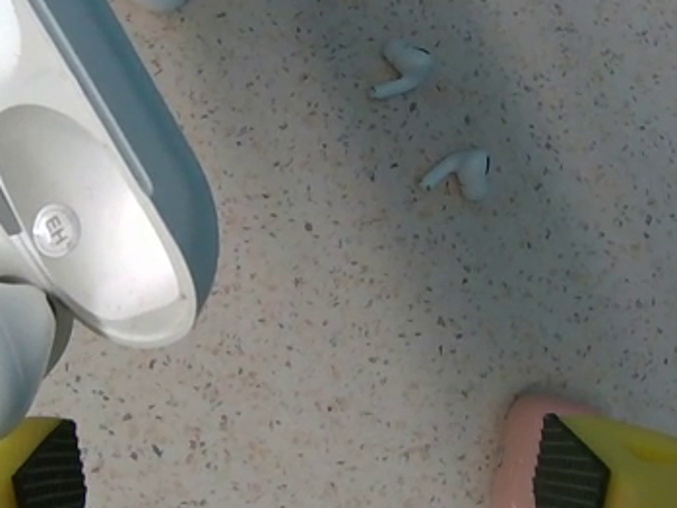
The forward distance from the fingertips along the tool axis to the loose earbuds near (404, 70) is 26 cm.
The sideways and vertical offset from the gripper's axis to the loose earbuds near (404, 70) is 5 cm right and 4 cm down.
